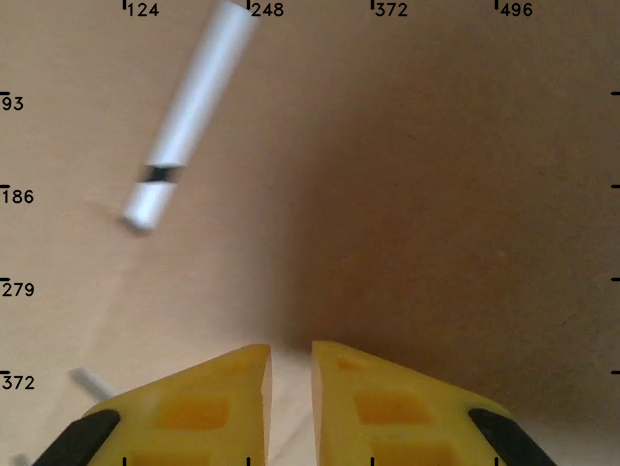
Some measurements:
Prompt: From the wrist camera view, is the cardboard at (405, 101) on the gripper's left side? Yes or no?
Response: no

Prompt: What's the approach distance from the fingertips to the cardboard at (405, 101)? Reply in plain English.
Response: Moving straight along its axis, the tool tip reaches the level of the cardboard at (405, 101) after 0.5 inches.

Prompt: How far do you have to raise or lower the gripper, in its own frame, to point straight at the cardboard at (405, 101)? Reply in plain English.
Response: In the gripper's own frame, the cardboard at (405, 101)'s up/down displacement from the approach line is 2.1 inches up.

